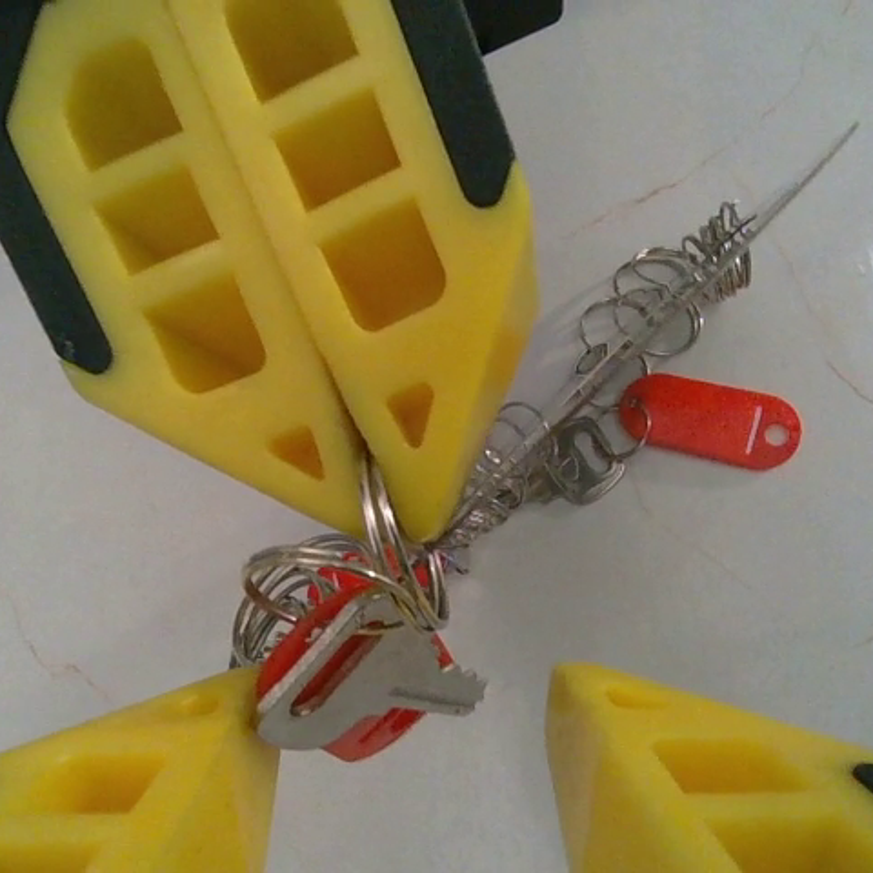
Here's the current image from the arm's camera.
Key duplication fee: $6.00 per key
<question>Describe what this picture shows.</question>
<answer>Yellow gripper fingers are around a tangle of metal rings with keys and red plastic tags, above a pale surface with faint reddish-brown veins.</answer>
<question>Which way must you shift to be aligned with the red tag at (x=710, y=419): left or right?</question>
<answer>right</answer>
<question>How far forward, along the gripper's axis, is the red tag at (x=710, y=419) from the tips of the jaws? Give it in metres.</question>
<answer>0.117 m</answer>
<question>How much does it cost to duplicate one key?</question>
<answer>$6.00</answer>
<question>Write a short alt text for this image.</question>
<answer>Yellow gripper fingers holding a bunch of keys and rings with red tags.</answer>
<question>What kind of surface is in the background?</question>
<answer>A pale, marble-look surface</answer>
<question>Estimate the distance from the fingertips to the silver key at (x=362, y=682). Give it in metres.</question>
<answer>0.012 m</answer>
